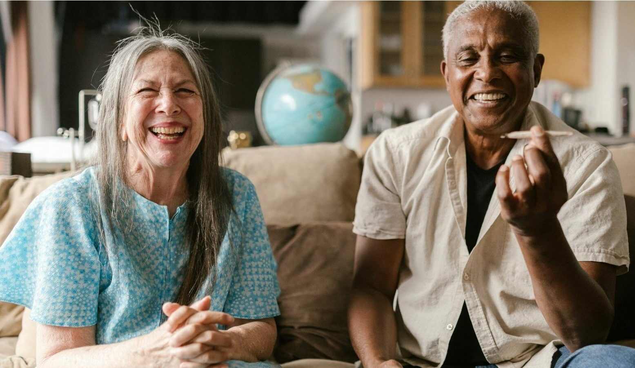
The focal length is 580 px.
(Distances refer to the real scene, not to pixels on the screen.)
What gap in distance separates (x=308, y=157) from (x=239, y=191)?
0.51 m

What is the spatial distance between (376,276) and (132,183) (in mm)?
598

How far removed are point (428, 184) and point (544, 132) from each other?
409 mm

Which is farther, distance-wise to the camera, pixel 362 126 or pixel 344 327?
pixel 362 126

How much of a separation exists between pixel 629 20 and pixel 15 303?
508 centimetres

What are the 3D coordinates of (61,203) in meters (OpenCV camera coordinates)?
(-0.51, 0.04, 1.17)

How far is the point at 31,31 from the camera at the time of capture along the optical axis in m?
5.30

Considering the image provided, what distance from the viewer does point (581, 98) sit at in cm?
545

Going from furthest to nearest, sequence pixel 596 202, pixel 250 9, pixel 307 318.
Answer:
pixel 250 9 > pixel 307 318 > pixel 596 202

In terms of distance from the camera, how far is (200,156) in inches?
53.4

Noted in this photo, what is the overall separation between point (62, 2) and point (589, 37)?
16.5 ft

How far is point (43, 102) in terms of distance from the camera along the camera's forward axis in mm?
5453

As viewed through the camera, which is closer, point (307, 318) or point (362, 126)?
point (307, 318)

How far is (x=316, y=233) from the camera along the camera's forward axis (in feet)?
5.44

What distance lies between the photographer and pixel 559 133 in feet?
3.34

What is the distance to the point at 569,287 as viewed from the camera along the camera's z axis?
41.9 inches

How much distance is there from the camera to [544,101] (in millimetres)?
5055

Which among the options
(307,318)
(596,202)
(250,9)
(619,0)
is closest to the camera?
(596,202)

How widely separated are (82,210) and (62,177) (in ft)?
1.83

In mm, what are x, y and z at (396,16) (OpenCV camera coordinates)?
(715, -1525, 5285)

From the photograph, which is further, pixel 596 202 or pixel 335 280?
pixel 335 280

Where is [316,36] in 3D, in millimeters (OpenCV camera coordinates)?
(-15, -1839, 7234)

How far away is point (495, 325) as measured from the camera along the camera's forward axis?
1.26 m
